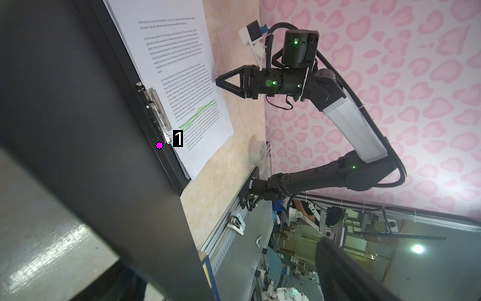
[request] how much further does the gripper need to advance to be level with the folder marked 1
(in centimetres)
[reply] 20.8 centimeters
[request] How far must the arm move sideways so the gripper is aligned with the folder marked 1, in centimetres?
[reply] Left by 12.8 centimeters
